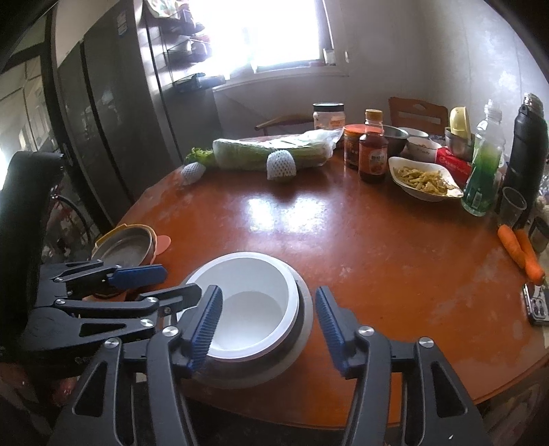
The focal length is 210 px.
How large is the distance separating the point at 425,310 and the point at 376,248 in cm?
11.4

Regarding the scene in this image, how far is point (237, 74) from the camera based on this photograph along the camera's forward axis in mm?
1148

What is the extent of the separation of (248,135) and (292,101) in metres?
0.403

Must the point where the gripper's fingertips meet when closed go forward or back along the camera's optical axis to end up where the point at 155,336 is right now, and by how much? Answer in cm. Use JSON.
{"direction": "back", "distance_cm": 6.0}

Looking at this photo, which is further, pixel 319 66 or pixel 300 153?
pixel 319 66

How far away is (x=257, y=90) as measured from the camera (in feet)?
3.922

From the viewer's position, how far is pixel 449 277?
205 mm

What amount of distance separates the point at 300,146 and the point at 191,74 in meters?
0.937

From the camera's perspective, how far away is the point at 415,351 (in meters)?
0.061

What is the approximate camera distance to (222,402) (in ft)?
0.500

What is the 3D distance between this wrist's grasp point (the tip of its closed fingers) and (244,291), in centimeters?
10.4

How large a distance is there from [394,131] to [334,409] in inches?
27.76

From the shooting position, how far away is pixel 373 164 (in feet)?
1.225

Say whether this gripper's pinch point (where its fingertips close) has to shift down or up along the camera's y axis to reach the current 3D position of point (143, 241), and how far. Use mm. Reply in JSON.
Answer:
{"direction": "up", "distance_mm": 25}

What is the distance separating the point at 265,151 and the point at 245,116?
110.7cm

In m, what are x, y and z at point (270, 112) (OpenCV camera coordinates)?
(-0.006, -0.843, 1.283)

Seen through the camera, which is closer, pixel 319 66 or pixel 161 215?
pixel 161 215

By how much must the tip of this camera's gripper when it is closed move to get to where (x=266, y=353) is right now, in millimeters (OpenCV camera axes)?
(-5, 55, 16)

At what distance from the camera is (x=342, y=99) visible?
1130mm

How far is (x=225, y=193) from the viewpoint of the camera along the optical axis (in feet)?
1.481

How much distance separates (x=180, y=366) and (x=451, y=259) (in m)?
0.338

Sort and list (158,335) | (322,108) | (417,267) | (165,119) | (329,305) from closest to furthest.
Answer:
(158,335), (329,305), (417,267), (322,108), (165,119)

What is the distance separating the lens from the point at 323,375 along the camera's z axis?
0.163 m

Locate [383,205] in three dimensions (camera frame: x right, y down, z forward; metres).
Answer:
(0.203, -0.053, 0.342)

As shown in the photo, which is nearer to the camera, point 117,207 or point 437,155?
point 437,155

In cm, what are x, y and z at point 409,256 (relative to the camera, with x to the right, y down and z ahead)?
(19.3, 3.0, 24.8)

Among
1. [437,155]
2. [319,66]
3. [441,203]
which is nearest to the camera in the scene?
[441,203]
